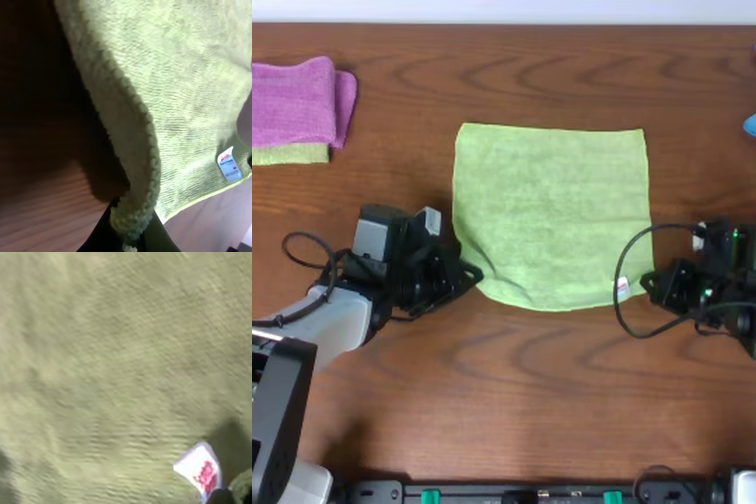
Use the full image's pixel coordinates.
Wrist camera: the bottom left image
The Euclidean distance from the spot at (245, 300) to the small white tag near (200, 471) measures 2 in.
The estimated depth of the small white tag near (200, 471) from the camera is 6 in.
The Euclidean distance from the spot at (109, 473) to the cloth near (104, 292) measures 3 in.
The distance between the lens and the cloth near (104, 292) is 7 in.
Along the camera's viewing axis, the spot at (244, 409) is 5 in out.
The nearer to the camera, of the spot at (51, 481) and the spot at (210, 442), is the spot at (210, 442).
